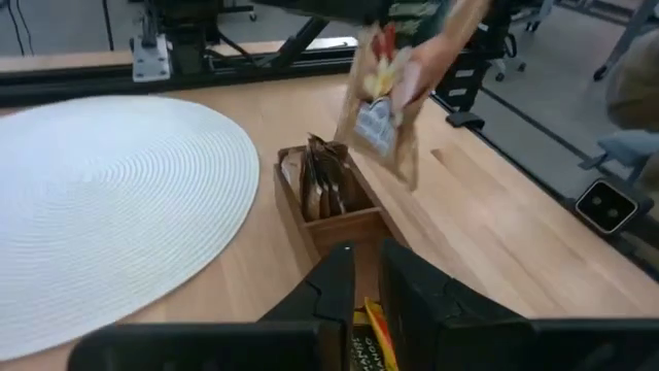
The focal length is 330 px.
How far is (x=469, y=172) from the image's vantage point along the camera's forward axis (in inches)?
16.37

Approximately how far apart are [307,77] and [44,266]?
45.0cm

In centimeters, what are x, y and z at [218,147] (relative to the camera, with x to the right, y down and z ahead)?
(-14.0, -5.2, 41.2)

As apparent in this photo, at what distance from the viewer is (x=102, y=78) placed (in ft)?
1.63

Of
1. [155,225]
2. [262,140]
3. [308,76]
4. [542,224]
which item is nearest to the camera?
[155,225]

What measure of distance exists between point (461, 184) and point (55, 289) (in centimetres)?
40.5

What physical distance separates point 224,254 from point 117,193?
0.467 feet

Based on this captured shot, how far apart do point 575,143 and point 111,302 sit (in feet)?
7.72

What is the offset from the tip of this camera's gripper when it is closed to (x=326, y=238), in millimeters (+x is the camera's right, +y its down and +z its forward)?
(-15, 21, 165)

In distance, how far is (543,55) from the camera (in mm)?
2957

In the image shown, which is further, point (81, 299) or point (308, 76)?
point (308, 76)

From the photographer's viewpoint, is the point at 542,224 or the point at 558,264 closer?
the point at 558,264

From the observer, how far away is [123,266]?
0.915ft

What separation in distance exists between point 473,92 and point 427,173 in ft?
1.49

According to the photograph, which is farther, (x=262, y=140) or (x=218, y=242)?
(x=262, y=140)

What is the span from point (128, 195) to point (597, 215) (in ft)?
1.60

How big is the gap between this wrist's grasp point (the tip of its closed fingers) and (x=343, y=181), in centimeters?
17.2

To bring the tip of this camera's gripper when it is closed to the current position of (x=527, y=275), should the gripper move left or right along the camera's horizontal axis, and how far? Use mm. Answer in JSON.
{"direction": "right", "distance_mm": 170}

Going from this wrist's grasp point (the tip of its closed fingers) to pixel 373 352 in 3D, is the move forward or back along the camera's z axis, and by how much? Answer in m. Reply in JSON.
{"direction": "forward", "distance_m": 0.077}

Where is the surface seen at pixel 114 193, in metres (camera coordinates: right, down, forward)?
(-0.224, 0.003, 0.341)

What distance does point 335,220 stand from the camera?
10.71 inches

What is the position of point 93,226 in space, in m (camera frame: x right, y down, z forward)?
(-0.222, 0.034, 0.307)

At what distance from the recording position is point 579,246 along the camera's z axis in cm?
33.5

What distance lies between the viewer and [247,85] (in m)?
0.55

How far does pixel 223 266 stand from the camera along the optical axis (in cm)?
28.9

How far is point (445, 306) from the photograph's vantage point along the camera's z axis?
0.06 metres

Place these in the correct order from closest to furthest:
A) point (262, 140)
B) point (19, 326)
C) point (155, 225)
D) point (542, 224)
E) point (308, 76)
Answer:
point (19, 326) < point (155, 225) < point (542, 224) < point (262, 140) < point (308, 76)
